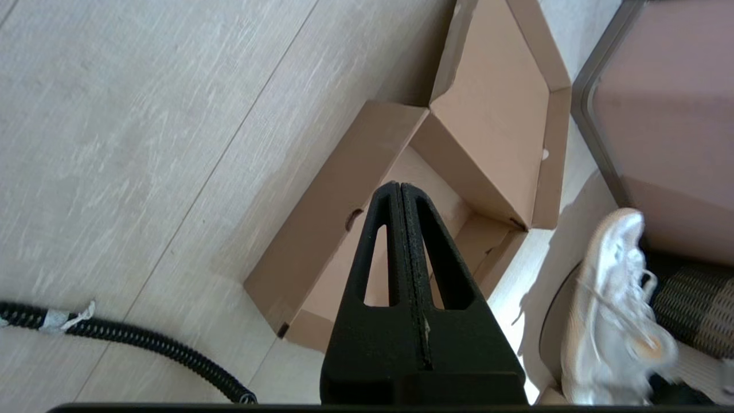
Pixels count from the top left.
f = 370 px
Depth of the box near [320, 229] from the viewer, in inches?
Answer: 16.3 in
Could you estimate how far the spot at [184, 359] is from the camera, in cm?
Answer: 43.5 cm
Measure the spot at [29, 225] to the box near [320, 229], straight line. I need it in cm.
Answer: 27.1 cm
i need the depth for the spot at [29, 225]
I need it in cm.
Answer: 34.4 cm
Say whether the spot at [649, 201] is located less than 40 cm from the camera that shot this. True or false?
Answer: false
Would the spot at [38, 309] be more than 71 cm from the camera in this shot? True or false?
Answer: false
